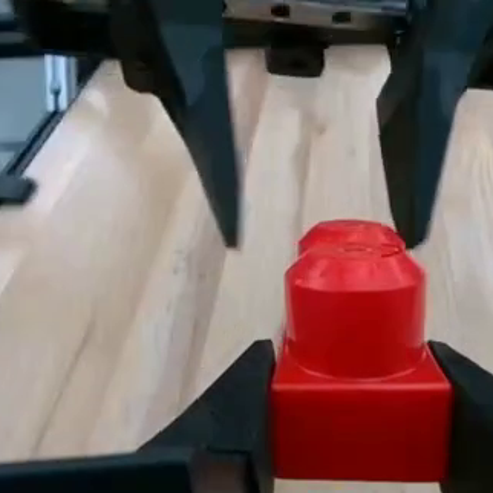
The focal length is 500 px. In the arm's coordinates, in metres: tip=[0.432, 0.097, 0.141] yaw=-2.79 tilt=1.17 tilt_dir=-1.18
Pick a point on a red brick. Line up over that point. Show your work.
Red brick: pixel (357, 360)
Spot straight below the gripper: (357, 362)
Offset right in the image ≈ 0.000 m
Offset up in the image ≈ -0.016 m
Image right, in the arm's axes = (cos(yaw), sin(yaw)) = (cos(-2.79), sin(-2.79)) = (-0.939, -0.344)
Image up, in the arm's axes = (-sin(yaw), cos(yaw)) = (0.344, -0.939)
Move = offset right × image right + offset up × image up = 0.000 × (-0.939, -0.344) + (-0.016) × (0.344, -0.939) = (-0.006, 0.015) m
New position = tip + move = (0.432, 0.097) + (-0.006, 0.015) = (0.426, 0.112) m
Length of the move = √((-0.006)² + 0.015²) = 0.016 m
Already lined up (within 0.02 m)? 0.016 < 0.02, so yes
